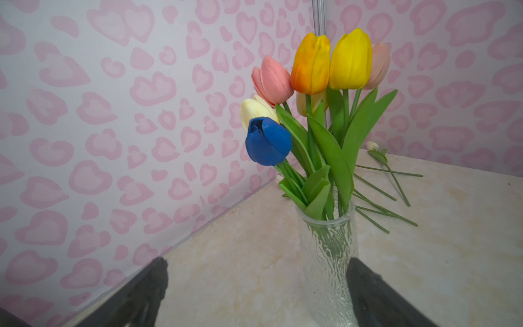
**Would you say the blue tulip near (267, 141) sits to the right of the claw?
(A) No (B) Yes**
B

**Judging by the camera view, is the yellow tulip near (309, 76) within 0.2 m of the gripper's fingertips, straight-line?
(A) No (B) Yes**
B

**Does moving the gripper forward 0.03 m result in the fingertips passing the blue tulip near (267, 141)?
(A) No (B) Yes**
A

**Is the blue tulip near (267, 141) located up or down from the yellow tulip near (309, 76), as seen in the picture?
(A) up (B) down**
B

